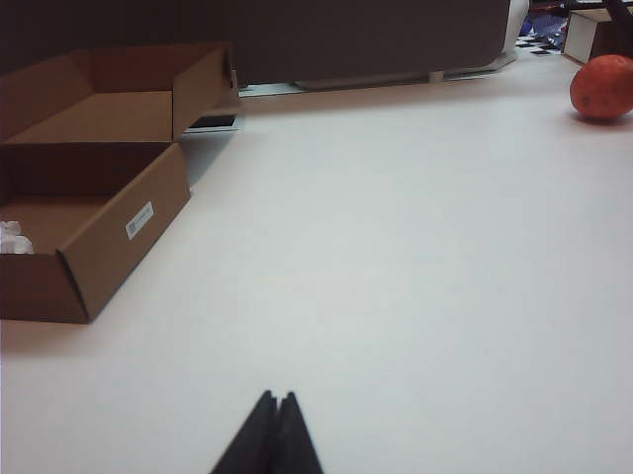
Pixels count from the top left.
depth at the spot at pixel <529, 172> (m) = 0.471
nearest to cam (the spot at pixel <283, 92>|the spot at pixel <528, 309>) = spot at pixel <528, 309>
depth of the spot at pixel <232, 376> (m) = 0.270
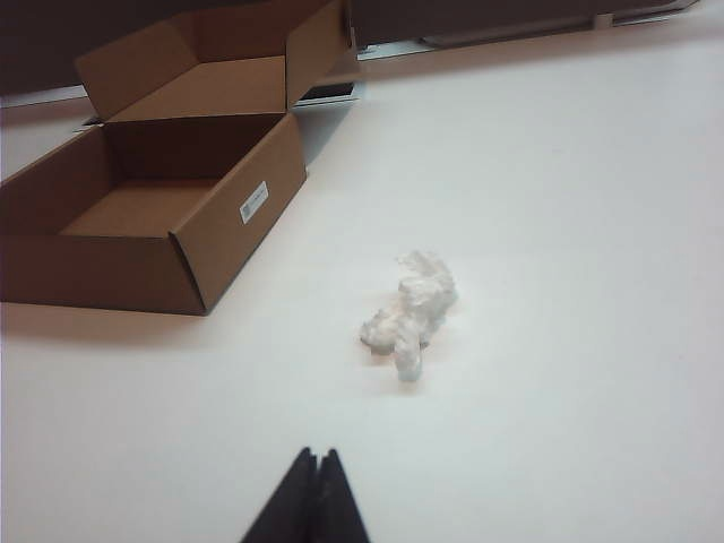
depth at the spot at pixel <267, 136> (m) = 0.397
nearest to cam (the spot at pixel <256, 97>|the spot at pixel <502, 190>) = spot at pixel <502, 190>
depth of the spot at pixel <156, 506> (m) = 0.226
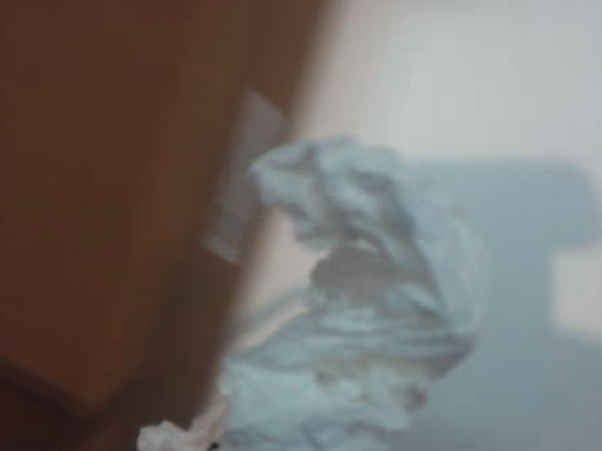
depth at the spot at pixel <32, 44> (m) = 0.226
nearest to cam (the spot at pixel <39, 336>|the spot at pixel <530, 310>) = spot at pixel <530, 310>
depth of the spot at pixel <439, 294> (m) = 0.099
